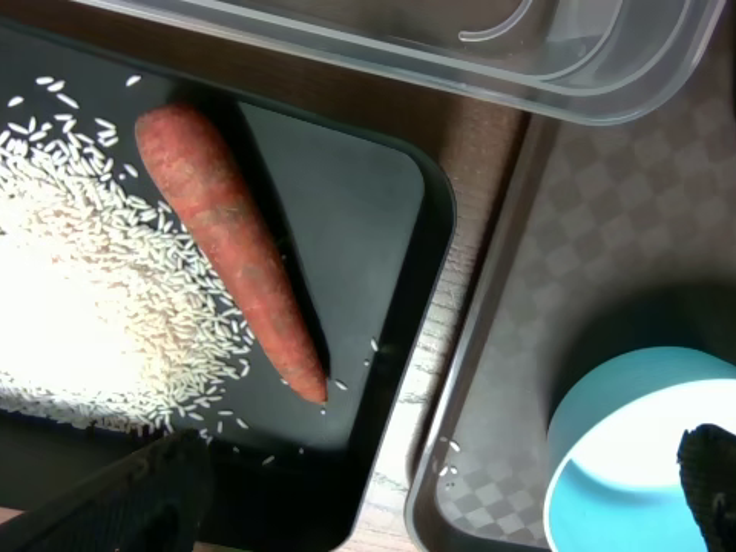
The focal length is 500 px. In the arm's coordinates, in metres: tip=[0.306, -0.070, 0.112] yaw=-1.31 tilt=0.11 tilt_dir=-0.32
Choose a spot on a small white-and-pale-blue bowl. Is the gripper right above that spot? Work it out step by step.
Small white-and-pale-blue bowl: at (664, 390)
Spot straight below the gripper: (424, 264)
Gap right in the picture ≈ 0.086 m
Gap up in the picture ≈ -0.035 m
Picture right, in the arm's axes = (cos(yaw), sin(yaw)) = (cos(-1.31), sin(-1.31)) = (0.258, -0.966)
Picture up, in the arm's axes = (-sin(yaw), cos(yaw)) = (0.966, 0.258)
Move = gap right · picture right + gap up · picture up = 0.086 · (0.258, -0.966) + (-0.035) · (0.966, 0.258) = (-0.012, -0.092) m
New position = tip + move = (0.306, -0.070) + (-0.012, -0.092) = (0.294, -0.162) m
Distance to move = √((-0.012)² + (-0.092)²) = 0.093 m
Lined up (within 0.02 m)? 0.093 ≥ 0.02, so no
